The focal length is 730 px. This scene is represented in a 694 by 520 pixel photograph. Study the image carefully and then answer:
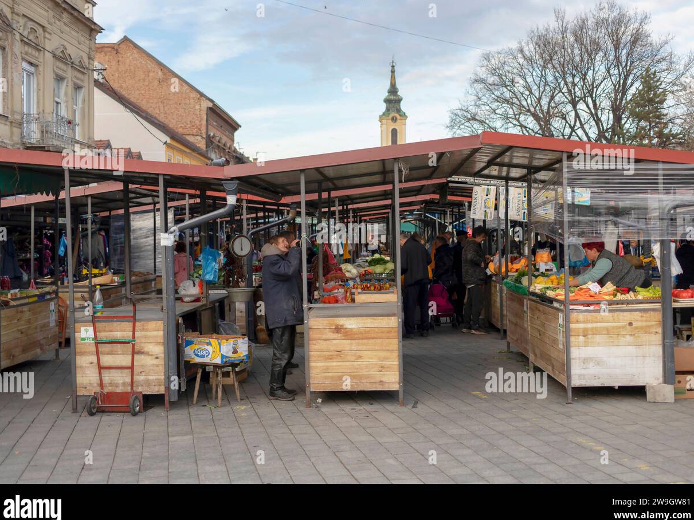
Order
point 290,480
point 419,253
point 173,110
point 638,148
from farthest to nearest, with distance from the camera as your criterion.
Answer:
point 173,110 → point 419,253 → point 638,148 → point 290,480

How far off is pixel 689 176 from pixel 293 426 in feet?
16.7

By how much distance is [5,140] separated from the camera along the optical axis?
2246cm

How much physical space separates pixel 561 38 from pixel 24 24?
24852 millimetres

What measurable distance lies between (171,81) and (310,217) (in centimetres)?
2971

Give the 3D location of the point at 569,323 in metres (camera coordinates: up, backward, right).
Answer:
(-0.69, -7.95, 2.43)

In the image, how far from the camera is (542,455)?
6.04 m

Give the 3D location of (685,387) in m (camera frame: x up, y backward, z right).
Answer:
(-1.42, -8.10, 3.75)

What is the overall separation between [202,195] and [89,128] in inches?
863

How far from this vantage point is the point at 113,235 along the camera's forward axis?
1947 cm

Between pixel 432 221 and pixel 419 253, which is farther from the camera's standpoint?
pixel 432 221

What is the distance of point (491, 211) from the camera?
579 inches

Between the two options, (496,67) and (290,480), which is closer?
(290,480)

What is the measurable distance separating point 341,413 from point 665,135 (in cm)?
3380

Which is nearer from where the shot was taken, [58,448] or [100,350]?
[58,448]

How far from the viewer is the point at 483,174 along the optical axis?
11158 mm

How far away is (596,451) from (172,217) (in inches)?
503

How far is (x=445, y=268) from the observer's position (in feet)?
49.9

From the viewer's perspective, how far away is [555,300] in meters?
8.44

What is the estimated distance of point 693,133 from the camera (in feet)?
105

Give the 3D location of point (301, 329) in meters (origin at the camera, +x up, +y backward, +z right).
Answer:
(-1.23, -12.90, -0.81)

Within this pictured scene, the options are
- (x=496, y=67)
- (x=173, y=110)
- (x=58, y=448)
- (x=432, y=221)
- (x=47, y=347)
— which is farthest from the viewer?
(x=173, y=110)

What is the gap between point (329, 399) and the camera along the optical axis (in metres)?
8.55
